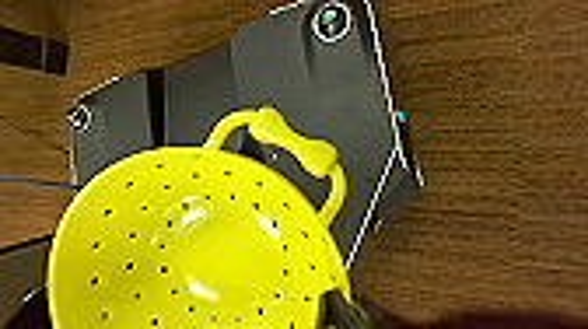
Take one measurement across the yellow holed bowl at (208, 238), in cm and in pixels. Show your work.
Physical span ≈ 12.2 cm
Endpoints: (57, 238), (330, 238)
Span in the image = 330 - 57 = 273 px
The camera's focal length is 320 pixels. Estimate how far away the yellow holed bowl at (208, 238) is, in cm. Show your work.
Depth = focal length · physical span / span in the image = 320 · 12.2 / 273 = 14.3 cm
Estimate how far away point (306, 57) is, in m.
0.453
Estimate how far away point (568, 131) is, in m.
0.581
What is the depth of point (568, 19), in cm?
57.9
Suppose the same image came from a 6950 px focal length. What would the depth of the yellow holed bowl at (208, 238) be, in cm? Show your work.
Depth = focal length · physical span / span in the image = 6950 · 12.2 / 273 = 310.6 cm
